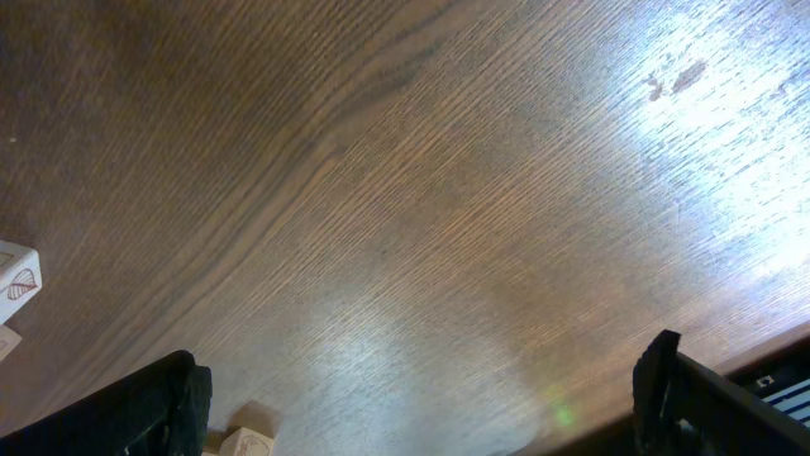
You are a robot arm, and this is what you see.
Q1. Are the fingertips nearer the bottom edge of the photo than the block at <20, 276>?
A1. Yes

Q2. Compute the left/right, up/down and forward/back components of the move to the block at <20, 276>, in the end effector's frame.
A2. Left 0.201 metres / down 0.042 metres / forward 0.111 metres

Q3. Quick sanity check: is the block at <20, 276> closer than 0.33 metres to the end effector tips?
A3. Yes

